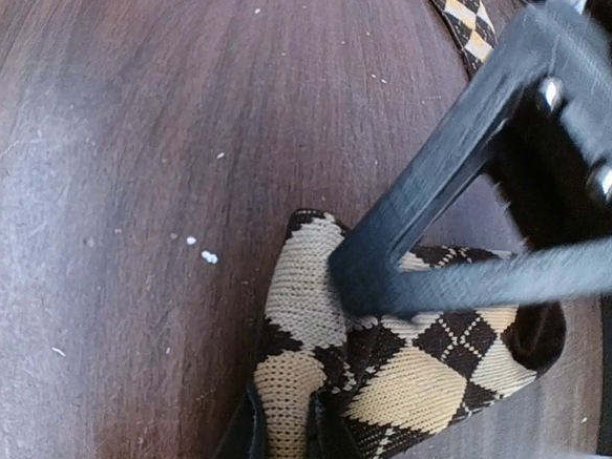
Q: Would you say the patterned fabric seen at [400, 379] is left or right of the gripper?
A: right
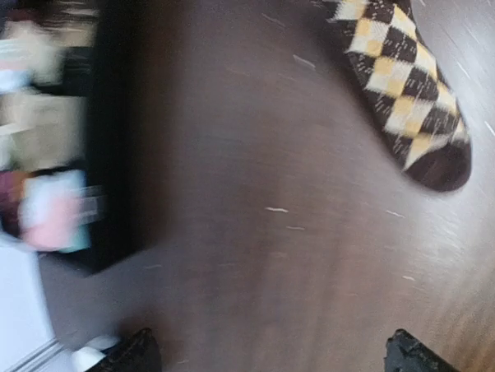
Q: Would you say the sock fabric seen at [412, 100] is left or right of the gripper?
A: right
